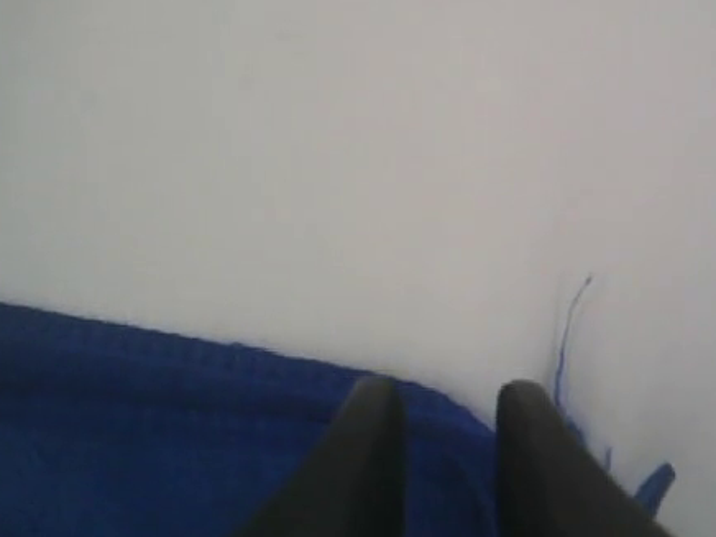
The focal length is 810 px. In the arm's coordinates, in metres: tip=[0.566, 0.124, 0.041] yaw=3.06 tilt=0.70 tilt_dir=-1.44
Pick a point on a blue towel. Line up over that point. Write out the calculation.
Blue towel: pixel (96, 454)
Where the gripper would land: (468, 454)
Offset right in the image ≈ -0.074 m
Offset up in the image ≈ 0.000 m
Image right, in the arm's axes = (cos(yaw), sin(yaw)) = (cos(3.06), sin(3.06)) = (-0.997, 0.082)
Image up, in the arm's axes = (-sin(yaw), cos(yaw)) = (-0.082, -0.997)
Move = offset right * image right + offset up * image up = -0.074 * (-0.997, 0.082) + 0.000 * (-0.082, -0.997) = (0.074, -0.006) m
Goal = tip + move = (0.566, 0.124) + (0.074, -0.006) = (0.640, 0.118) m
Length of the move = sqrt(0.074^2 + (-0.006)^2) = 0.074 m
Lined up already (within 0.02 m)? 0.074 >= 0.02, so no
